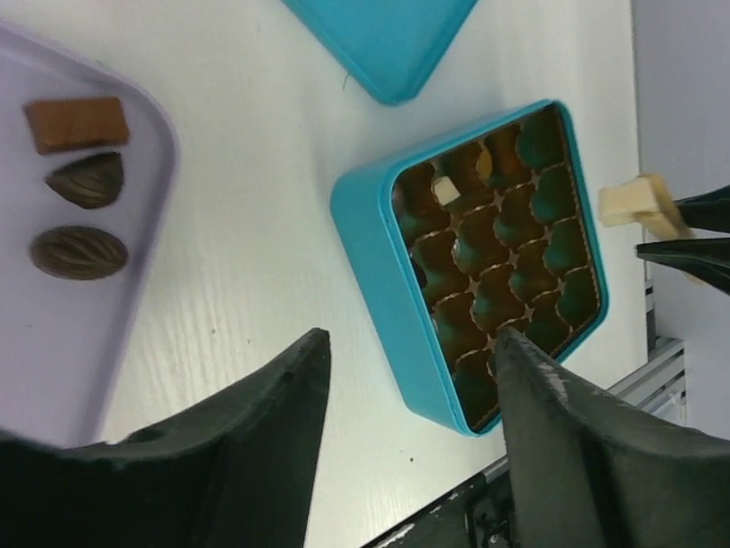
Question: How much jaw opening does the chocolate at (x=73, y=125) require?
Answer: about 2.0 cm

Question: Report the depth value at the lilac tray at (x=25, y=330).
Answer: about 21.1 cm

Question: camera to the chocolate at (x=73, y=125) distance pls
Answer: about 20.5 cm

